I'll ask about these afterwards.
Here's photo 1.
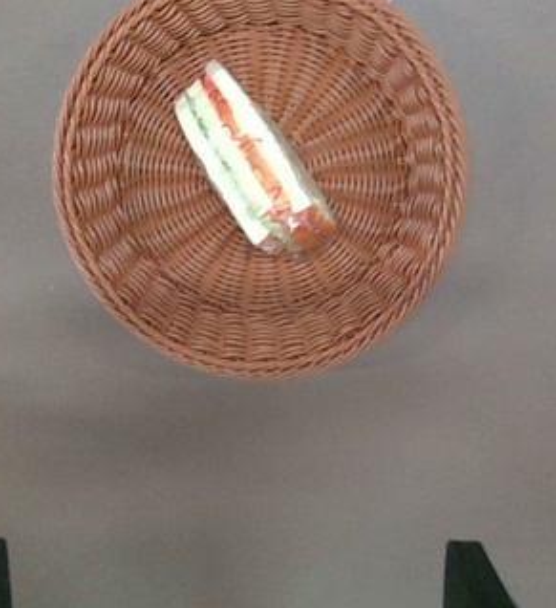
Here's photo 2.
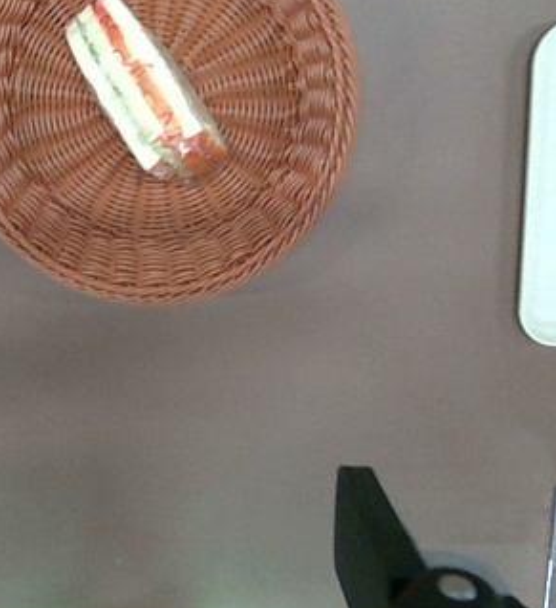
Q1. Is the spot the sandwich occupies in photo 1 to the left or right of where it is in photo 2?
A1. right

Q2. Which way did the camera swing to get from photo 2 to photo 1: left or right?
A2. left

